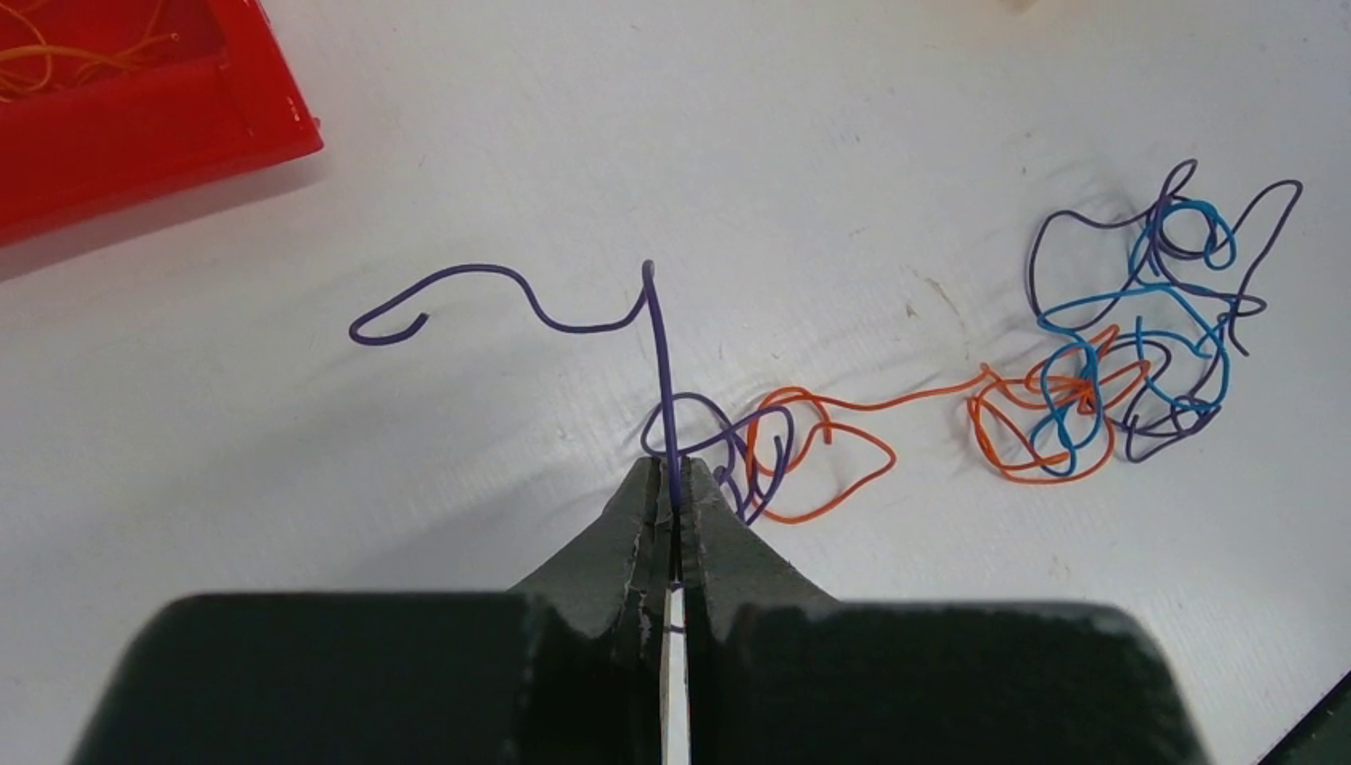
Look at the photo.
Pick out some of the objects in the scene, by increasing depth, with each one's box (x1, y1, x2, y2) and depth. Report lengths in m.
1. red plastic bin: [0, 0, 323, 245], 0.172 m
2. orange string: [746, 325, 1152, 524], 0.272 m

